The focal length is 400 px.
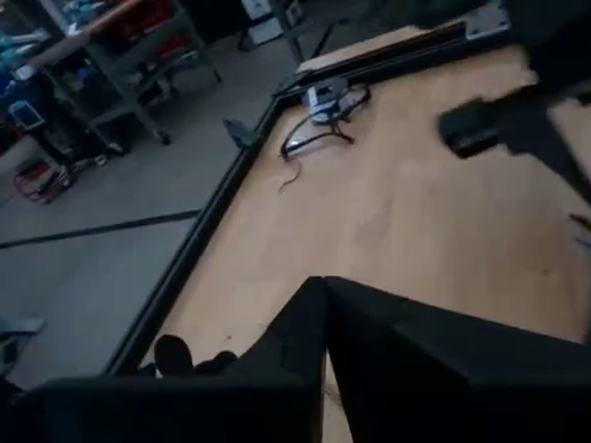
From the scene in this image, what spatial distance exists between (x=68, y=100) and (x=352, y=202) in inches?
145.69

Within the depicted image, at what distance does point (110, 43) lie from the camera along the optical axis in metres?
3.458

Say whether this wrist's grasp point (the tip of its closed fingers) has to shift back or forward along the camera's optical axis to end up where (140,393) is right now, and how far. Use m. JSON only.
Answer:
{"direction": "back", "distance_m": 0.075}

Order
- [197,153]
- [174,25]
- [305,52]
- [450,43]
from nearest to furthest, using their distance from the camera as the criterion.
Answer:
[450,43] < [197,153] < [305,52] < [174,25]

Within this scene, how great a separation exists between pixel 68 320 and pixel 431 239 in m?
2.183

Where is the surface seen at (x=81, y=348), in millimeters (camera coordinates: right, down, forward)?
(-977, 583, 1800)

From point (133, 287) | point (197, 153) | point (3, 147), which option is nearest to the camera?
point (133, 287)

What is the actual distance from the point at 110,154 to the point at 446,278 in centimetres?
391.6

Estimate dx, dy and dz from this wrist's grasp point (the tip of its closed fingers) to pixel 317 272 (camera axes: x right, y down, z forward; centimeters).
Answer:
(0.9, 2.5, 24.1)

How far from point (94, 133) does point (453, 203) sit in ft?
12.453

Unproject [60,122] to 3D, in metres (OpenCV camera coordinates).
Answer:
(-2.060, -0.869, 3.469)

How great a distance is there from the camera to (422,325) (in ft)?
0.223

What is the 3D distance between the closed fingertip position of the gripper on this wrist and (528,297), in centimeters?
20.1

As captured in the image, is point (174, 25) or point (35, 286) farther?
point (174, 25)

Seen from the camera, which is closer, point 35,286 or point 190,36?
point 35,286

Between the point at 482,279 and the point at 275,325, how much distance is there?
0.242 meters

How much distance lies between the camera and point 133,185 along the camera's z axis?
116.59 inches

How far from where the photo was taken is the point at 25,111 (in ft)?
11.028

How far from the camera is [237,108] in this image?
319.8cm

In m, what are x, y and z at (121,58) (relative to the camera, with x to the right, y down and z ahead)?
(-1.462, -1.367, 3.323)

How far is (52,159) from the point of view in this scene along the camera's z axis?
3592 millimetres

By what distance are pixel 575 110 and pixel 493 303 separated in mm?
218

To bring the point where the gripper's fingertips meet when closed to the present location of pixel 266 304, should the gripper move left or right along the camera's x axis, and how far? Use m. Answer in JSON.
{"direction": "left", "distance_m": 0.035}

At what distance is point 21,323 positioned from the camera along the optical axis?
86.17 inches

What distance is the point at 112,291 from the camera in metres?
2.043

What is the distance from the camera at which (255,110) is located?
3005 millimetres

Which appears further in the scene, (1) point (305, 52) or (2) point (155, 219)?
(1) point (305, 52)
